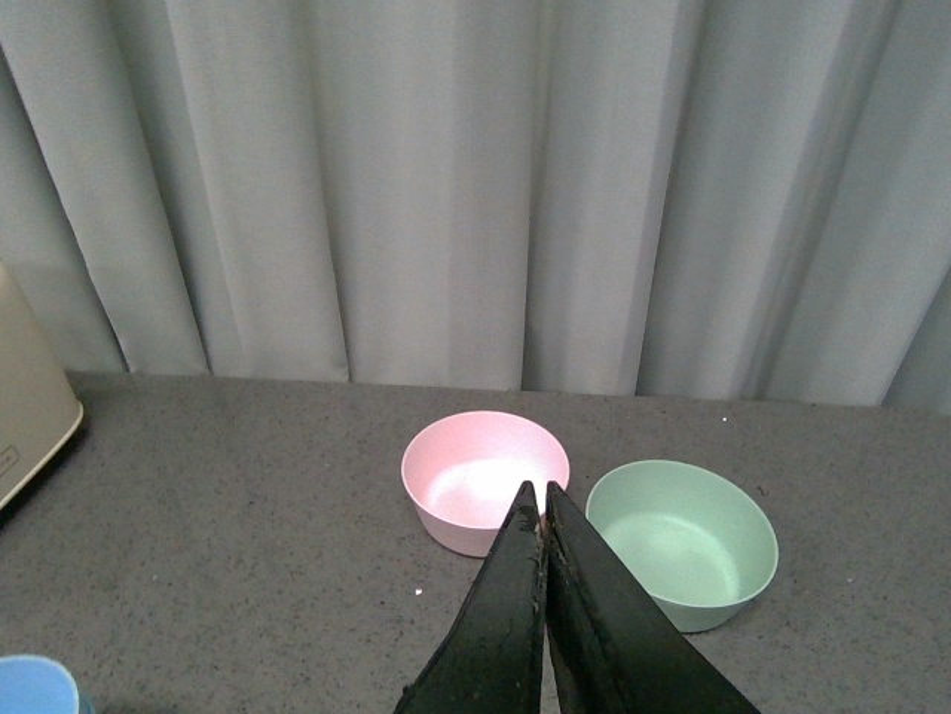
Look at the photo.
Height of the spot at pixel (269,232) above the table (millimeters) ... 164
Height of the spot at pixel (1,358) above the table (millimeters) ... 107
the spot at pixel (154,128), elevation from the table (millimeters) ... 239
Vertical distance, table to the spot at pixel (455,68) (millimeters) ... 288
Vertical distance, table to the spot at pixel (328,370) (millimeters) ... 15
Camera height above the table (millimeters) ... 334
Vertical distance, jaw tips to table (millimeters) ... 261
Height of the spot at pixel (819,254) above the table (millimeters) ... 131
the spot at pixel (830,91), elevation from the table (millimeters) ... 275
